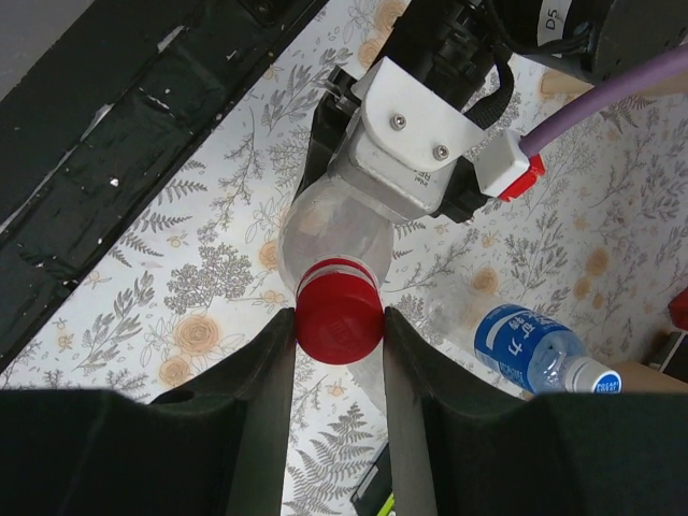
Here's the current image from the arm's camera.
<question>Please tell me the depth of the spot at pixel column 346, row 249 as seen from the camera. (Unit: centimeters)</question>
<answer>18.9 centimeters, roughly.</answer>
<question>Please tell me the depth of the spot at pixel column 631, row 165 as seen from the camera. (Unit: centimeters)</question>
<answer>54.7 centimeters, roughly.</answer>
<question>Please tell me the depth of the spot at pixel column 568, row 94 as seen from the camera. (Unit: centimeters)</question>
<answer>49.0 centimeters, roughly.</answer>
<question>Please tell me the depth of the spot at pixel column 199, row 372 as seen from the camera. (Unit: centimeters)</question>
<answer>41.2 centimeters, roughly.</answer>
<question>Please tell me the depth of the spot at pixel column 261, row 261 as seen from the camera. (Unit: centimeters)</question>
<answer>41.1 centimeters, roughly.</answer>
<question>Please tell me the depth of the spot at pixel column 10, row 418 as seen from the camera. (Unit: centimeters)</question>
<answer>3.3 centimeters, roughly.</answer>
